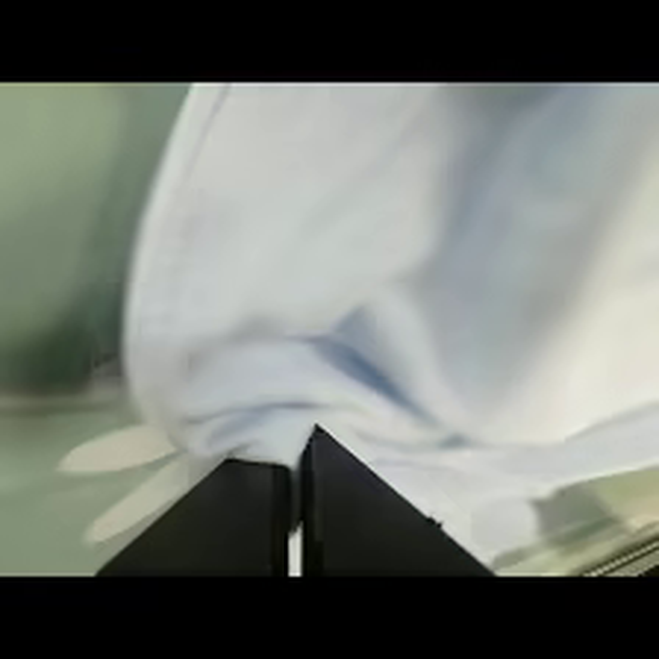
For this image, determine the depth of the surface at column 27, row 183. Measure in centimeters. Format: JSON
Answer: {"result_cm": 12.0}
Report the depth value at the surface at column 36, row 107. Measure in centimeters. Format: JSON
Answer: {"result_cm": 11.4}
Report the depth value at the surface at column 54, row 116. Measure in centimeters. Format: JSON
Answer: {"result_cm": 11.6}
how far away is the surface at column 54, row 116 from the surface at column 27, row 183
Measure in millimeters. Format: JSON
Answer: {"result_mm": 13}
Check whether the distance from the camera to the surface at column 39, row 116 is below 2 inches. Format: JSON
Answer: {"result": false}
